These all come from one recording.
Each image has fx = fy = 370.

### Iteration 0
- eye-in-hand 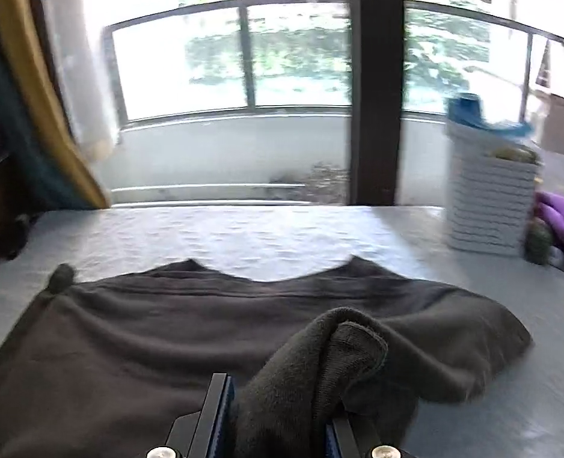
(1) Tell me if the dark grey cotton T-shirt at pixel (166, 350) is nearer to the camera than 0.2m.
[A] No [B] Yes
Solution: [A]
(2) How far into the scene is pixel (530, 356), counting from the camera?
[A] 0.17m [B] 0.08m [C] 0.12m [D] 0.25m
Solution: [D]
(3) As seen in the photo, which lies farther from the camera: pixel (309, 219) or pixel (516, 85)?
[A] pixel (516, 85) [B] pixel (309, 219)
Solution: [A]

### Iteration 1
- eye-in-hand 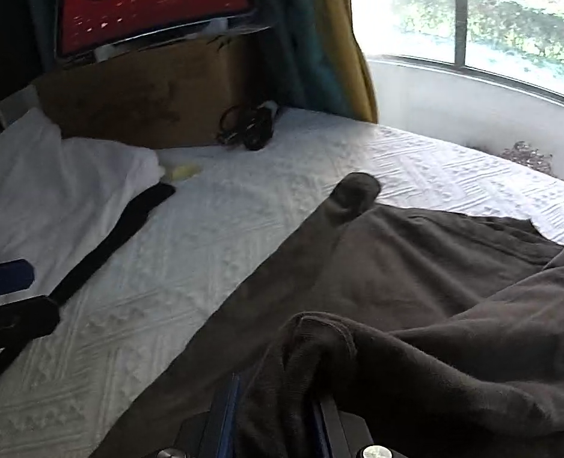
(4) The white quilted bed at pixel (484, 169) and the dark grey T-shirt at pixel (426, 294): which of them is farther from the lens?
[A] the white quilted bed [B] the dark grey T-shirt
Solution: [A]
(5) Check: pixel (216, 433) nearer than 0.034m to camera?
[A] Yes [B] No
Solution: [B]
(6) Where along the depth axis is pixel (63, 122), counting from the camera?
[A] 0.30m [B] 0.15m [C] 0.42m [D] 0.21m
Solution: [C]

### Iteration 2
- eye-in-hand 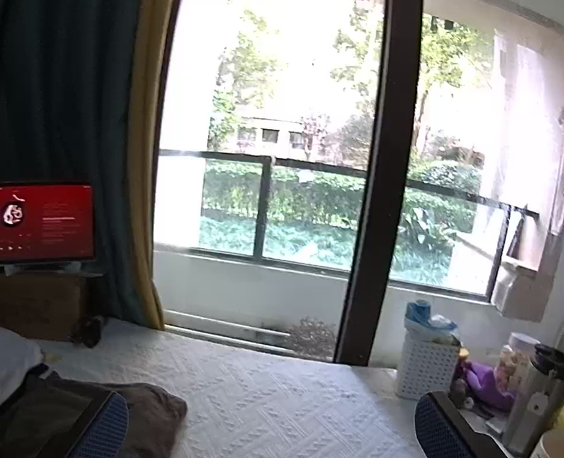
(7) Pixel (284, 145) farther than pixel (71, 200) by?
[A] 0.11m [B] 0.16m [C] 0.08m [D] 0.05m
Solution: [A]
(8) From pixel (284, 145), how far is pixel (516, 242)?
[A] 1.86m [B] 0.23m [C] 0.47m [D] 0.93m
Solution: [A]

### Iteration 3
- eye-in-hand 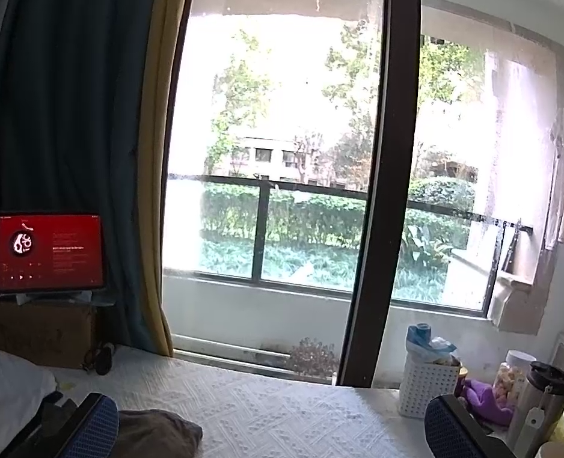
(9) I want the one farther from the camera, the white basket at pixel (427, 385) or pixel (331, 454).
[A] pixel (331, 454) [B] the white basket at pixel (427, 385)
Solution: [B]
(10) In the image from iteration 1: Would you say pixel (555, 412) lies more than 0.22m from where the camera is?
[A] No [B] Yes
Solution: [A]
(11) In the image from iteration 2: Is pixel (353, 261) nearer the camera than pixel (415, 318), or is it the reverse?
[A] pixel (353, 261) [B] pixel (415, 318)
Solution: [B]
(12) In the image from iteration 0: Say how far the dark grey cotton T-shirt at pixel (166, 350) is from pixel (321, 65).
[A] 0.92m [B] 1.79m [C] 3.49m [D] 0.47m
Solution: [B]
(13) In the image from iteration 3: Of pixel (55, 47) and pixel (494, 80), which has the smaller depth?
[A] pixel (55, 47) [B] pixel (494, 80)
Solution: [A]
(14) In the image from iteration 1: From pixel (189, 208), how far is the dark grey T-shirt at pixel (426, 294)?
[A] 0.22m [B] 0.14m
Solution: [A]
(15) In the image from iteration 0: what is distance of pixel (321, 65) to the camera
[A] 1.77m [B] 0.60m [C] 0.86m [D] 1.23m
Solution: [A]
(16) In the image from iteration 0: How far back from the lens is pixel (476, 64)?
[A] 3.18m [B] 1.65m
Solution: [B]
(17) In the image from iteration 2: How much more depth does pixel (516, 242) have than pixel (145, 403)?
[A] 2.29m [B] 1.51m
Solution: [B]
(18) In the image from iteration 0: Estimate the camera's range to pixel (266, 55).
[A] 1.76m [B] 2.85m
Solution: [A]
